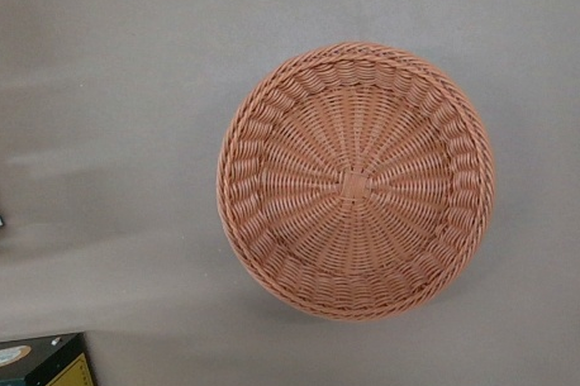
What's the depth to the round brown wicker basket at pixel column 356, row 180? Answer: roughly 55.8 centimetres
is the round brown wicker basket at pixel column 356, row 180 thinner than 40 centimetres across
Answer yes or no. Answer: yes
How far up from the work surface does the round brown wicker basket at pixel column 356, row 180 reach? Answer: roughly 5.8 centimetres
